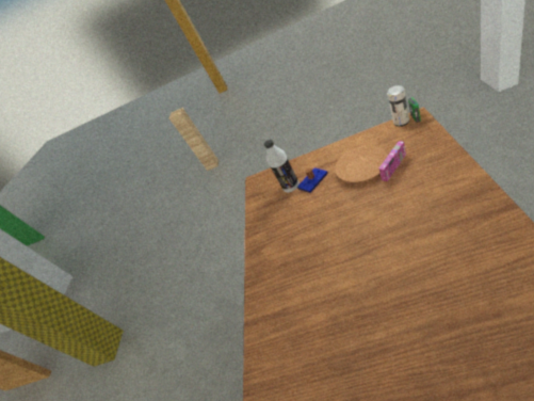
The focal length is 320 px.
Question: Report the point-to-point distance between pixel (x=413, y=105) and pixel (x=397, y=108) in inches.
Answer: 2 in

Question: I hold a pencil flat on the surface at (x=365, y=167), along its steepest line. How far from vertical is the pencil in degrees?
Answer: 90°

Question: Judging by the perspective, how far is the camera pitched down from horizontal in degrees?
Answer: 37°

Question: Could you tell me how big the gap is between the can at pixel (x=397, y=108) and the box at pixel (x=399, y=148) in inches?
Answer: 6 in

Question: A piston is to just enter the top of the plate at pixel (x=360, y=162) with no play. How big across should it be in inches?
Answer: 7 in

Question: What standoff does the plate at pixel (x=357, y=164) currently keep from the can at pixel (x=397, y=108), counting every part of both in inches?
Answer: 5 in

